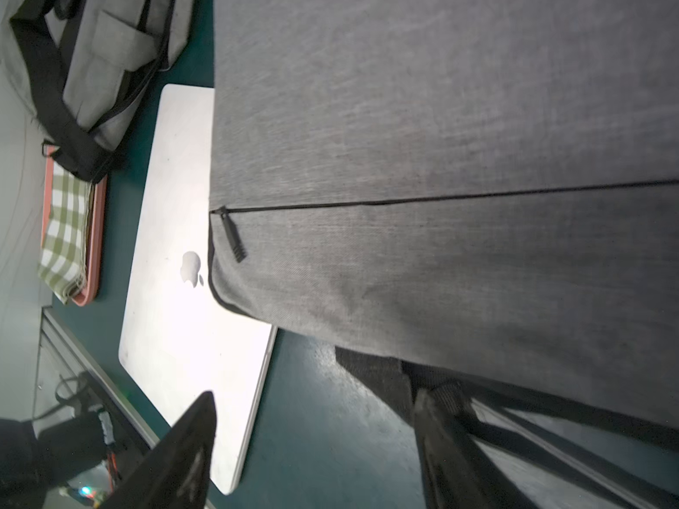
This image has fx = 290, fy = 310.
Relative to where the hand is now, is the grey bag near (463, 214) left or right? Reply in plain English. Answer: From what I can see, right.
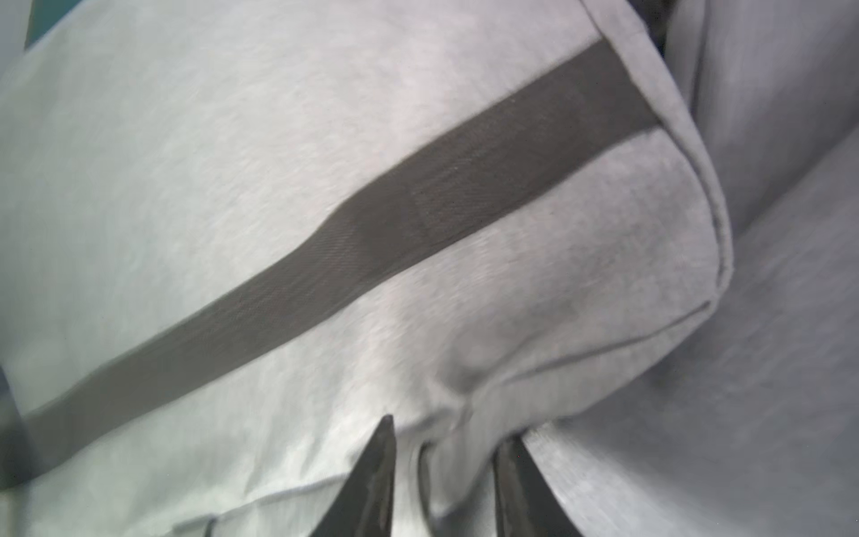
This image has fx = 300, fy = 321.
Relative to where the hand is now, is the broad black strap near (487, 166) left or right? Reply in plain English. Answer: From what I can see, right.
